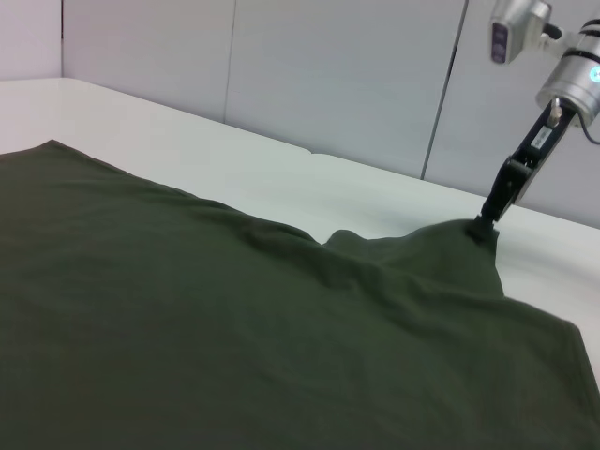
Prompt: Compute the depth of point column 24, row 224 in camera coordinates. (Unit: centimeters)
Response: Its depth is about 53.8 cm.

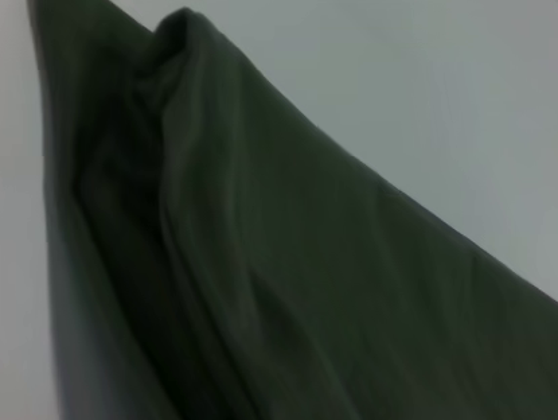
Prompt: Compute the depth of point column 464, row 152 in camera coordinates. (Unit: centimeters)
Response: Its depth is about 54.8 cm.

